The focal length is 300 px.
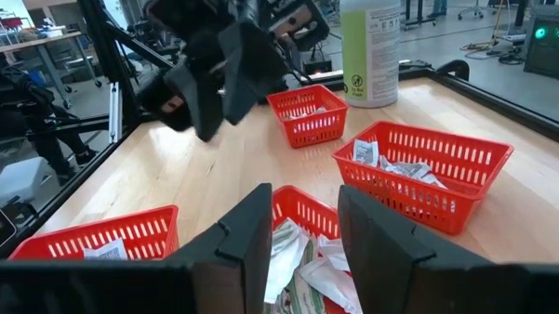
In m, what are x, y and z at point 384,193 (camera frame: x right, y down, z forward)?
(0.115, 0.040, 0.333)

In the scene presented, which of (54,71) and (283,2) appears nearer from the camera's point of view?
(283,2)

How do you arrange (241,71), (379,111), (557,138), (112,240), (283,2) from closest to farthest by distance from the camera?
1. (241,71)
2. (283,2)
3. (112,240)
4. (557,138)
5. (379,111)

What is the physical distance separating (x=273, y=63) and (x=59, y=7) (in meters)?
4.391

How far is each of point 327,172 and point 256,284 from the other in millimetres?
359

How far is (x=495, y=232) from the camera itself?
285 millimetres

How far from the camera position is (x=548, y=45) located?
6.623 feet

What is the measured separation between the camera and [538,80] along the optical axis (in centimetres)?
204.6

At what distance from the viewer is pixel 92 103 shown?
2996mm

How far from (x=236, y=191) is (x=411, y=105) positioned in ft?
1.255

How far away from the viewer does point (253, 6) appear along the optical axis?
9.52 inches

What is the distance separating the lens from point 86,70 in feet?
12.373

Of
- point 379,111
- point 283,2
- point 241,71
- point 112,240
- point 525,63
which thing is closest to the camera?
point 241,71

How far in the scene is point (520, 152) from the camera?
0.390 m

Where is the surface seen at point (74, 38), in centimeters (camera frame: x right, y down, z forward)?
(-243.1, -140.9, 353.6)

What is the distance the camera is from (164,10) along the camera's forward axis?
247mm

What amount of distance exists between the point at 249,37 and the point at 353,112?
403 millimetres

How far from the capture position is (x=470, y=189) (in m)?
0.340

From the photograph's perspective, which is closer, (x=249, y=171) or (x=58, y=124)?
(x=249, y=171)

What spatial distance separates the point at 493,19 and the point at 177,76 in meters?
4.450

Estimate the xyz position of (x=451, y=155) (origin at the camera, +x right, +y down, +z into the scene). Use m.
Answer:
(0.204, -0.002, 0.358)

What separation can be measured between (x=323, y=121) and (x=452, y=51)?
2.871 meters
